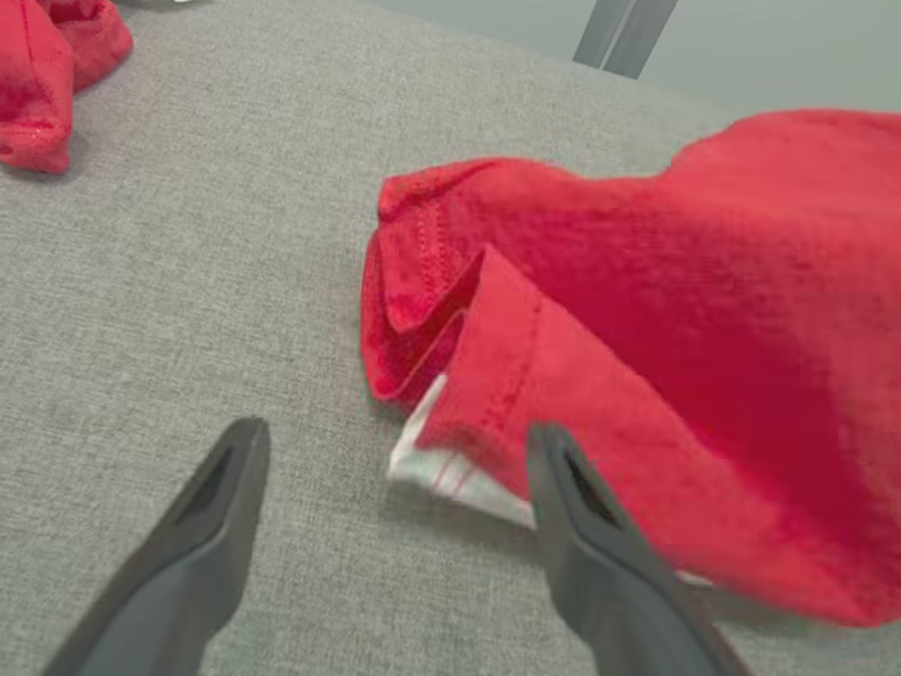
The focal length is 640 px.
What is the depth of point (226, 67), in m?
0.281
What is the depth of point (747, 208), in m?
0.151
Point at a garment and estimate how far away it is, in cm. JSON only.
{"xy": [851, 331], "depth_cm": 14.6}
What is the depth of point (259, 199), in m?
0.227
